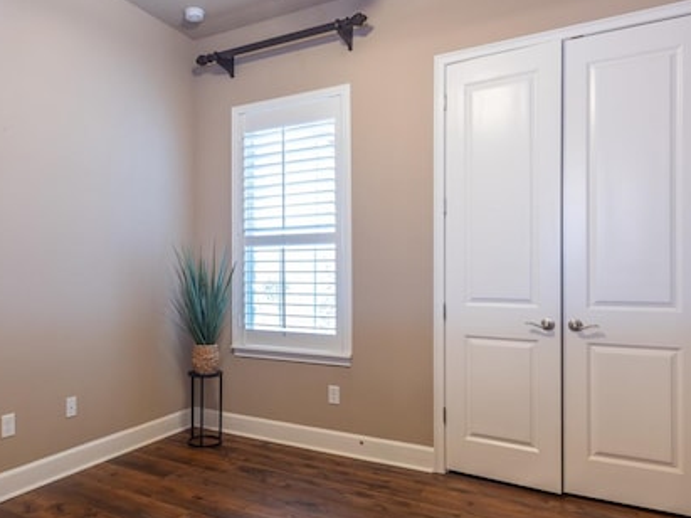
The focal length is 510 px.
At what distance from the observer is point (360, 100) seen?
3371 millimetres

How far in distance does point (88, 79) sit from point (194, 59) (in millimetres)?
1080

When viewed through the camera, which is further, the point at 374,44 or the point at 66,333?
the point at 374,44

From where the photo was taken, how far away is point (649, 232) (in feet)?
9.00

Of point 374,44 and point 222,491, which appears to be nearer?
point 222,491

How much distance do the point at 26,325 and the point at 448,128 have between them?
262 centimetres

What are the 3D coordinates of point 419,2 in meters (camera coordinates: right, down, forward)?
(0.41, -1.52, 3.27)

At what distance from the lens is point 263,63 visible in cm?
368

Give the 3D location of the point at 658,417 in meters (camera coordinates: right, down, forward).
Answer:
(1.50, 0.78, 2.69)

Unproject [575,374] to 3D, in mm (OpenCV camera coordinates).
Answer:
(1180, 611, 2844)

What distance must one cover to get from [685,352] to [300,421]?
2166mm

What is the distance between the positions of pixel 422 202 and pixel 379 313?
2.38 feet

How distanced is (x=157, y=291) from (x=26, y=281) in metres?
0.99

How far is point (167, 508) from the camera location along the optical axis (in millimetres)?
2376

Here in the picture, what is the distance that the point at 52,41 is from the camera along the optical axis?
109 inches

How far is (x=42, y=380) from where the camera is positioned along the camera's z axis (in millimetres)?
2633

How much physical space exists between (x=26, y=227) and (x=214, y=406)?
6.15ft

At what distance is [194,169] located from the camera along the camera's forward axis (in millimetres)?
3877

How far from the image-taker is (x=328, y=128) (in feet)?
11.3

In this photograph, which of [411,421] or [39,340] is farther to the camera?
[411,421]

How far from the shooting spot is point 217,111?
12.6 feet
